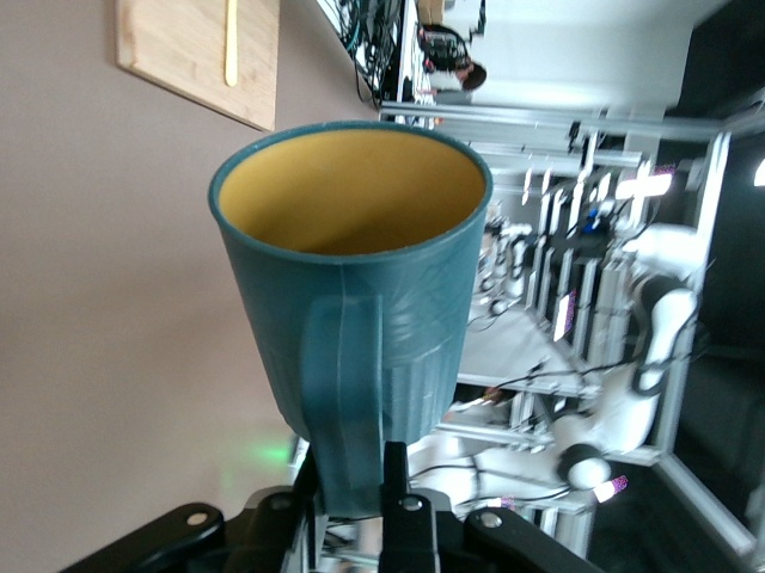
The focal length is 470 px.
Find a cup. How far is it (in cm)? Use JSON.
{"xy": [357, 275], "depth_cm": 10.8}
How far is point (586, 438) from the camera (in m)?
1.031
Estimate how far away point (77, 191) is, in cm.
38.8
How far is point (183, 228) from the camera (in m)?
0.550
